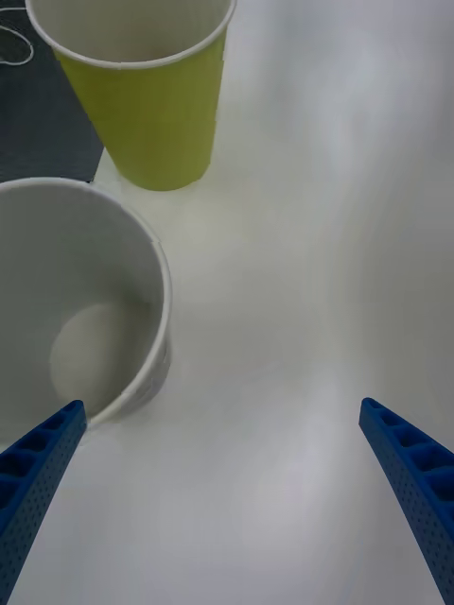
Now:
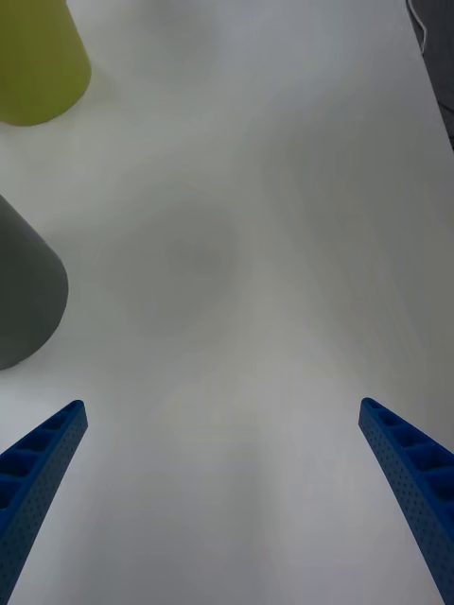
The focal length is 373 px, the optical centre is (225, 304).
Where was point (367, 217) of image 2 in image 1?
[425, 361]
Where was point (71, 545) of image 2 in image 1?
[152, 581]
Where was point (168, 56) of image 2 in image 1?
[285, 160]
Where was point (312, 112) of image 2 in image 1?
[397, 254]
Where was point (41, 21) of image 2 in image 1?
[203, 129]
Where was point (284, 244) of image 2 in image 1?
[357, 367]
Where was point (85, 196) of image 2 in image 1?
[197, 275]
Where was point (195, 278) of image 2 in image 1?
[282, 378]
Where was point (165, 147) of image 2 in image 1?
[271, 249]
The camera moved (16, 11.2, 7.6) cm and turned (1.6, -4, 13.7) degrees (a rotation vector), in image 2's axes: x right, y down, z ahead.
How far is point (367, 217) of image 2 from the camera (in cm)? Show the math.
In image 1: (425, 361)
Lens distortion: small
Corrected for the turn = (425, 361) rotated by (-1.6, 4, -13.7) degrees = (470, 320)
Disparity in x = 470 - 367 = 103 px
Pixels from centre = 470 - 225 = 245 px
Depth = (focal length * move right - pixels from centre * move ahead) / disparity = (373 * 16 - 245 * 7.6) / 103 = (5968 - 1862) / 103 = 4106 / 103 = 39.9 cm
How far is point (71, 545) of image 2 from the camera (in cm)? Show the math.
In image 1: (152, 581)
Lens distortion: small
Corrected for the turn = (152, 581) rotated by (-1.6, 4, -13.7) degrees = (247, 603)
Disparity in x = 247 - 71 = 176 px
Pixels from centre = 247 - 225 = 22 px
Depth = (focal length * move right - pixels from centre * move ahead) / disparity = (373 * 16 - 22 * 7.6) / 176 = (5968 - 167.2) / 176 = 5800.8 / 176 = 33.0 cm
